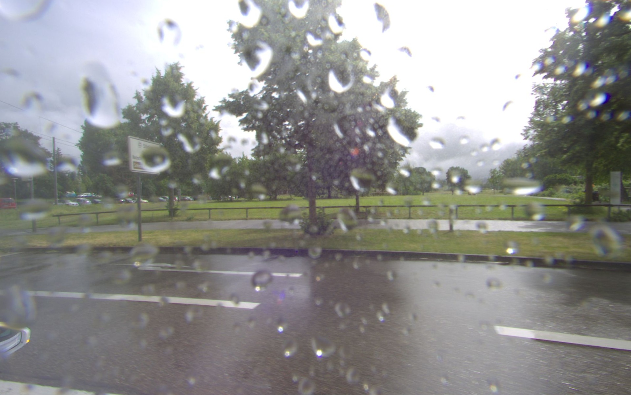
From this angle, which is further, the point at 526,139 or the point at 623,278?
the point at 526,139

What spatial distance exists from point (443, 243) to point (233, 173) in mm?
48242

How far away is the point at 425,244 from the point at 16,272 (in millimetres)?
10033

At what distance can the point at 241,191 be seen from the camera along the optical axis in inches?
2166

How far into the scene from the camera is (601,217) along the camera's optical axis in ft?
46.6

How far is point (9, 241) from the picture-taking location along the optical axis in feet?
36.8

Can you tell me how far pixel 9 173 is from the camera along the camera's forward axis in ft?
212

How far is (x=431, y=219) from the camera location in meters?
16.1

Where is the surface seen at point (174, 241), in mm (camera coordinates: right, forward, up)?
(-4662, 10658, -1186)

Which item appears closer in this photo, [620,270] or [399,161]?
[620,270]

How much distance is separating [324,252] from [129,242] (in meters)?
6.47

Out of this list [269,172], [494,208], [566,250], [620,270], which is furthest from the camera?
[269,172]

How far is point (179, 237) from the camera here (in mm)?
11720

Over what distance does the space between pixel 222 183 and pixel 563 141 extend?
50908mm

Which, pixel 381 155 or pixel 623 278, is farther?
pixel 381 155

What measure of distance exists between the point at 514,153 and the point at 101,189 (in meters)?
82.7

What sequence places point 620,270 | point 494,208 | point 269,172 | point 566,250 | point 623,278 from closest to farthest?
point 623,278, point 620,270, point 566,250, point 494,208, point 269,172

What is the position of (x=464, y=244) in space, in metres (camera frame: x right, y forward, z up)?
(4.37, 9.47, -1.14)

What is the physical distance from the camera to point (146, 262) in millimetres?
7863

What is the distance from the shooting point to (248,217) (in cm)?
1863

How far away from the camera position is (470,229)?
1254 cm

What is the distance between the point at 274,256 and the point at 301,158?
39317 millimetres

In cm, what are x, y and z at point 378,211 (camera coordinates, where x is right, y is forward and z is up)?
(384, 1977, -49)
